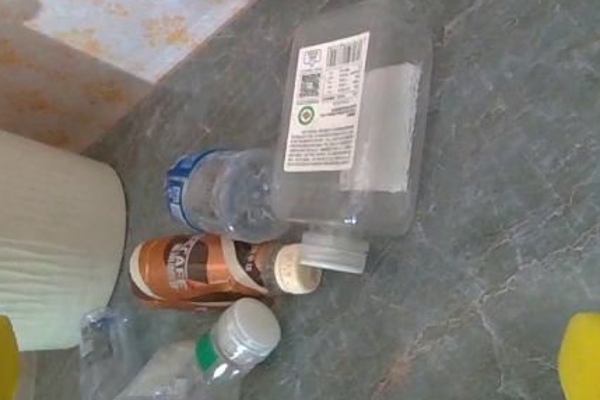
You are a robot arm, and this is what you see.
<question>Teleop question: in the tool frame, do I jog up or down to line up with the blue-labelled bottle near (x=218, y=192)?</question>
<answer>For pointing at the blue-labelled bottle near (x=218, y=192), the required vertical shift in the gripper frame is down.</answer>
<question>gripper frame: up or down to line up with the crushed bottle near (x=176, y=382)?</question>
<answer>To aim directly at the crushed bottle near (x=176, y=382), the end effector must shift, in its own frame, down.</answer>
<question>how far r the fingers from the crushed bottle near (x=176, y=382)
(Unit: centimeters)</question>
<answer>About 31.6 centimeters straight-line.</answer>
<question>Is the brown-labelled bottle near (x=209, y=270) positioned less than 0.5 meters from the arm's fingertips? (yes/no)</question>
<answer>yes</answer>
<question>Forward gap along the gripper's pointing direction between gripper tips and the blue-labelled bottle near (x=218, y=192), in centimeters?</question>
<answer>I'd say 23.8 centimeters.</answer>
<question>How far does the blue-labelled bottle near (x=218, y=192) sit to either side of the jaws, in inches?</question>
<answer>1.8 inches left.</answer>
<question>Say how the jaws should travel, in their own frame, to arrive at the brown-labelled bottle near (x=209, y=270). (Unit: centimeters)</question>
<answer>Go 5.5 centimeters left, 18.4 centimeters down and 23.7 centimeters forward.</answer>
